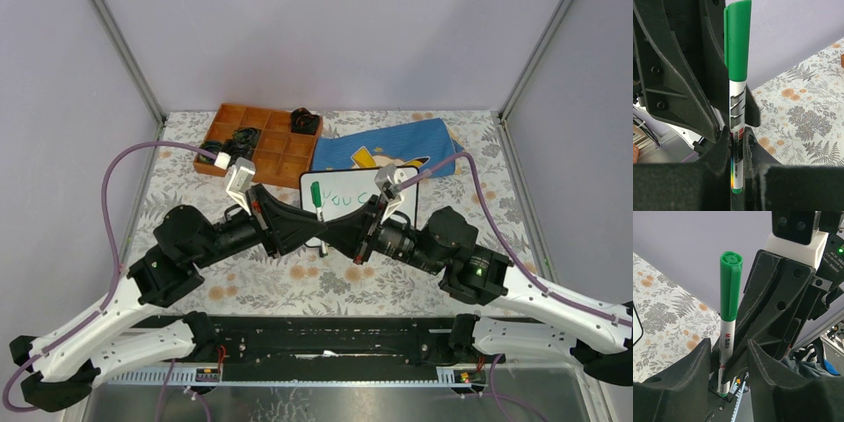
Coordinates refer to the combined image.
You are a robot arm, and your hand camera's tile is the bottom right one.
[INFO] jaw tip to the marker at (729,298) distance: 4.9 centimeters.
